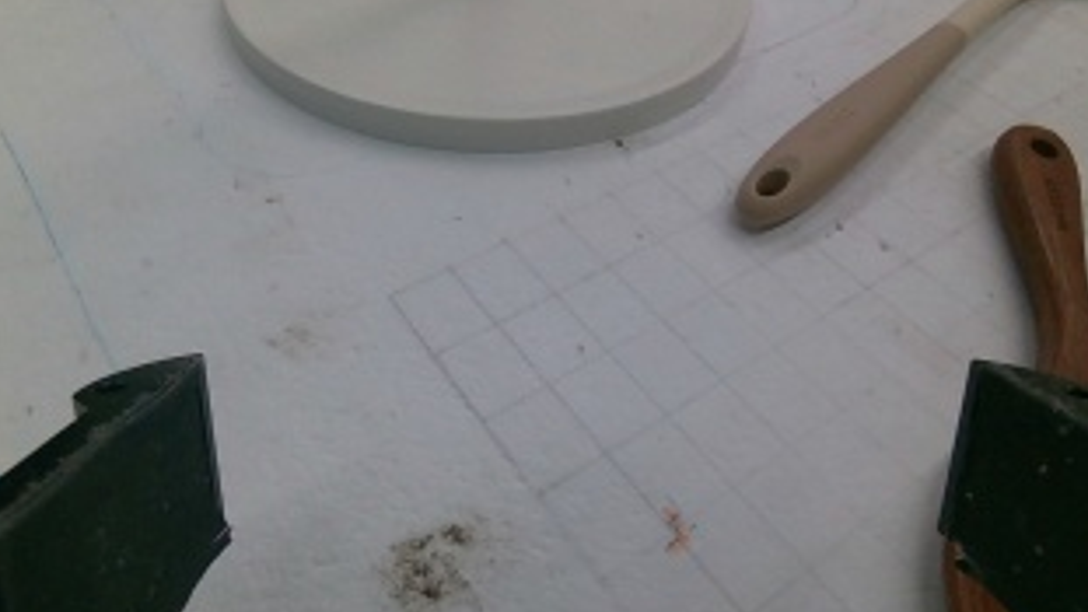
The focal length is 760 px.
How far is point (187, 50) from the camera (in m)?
0.281
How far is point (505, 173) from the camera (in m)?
0.245
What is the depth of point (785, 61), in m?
0.291
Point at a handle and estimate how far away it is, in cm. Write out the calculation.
Pixel: (820, 148)
Edges: (827, 101), (872, 146)
Size in pixels = sqrt((872 - 827)**2 + (146 - 101)**2) = 64 px
Actual size ~ 2.0 cm
Depth = focal length * actual size / size in pixels = 760 * 2.0 / 64 = 23.8 cm
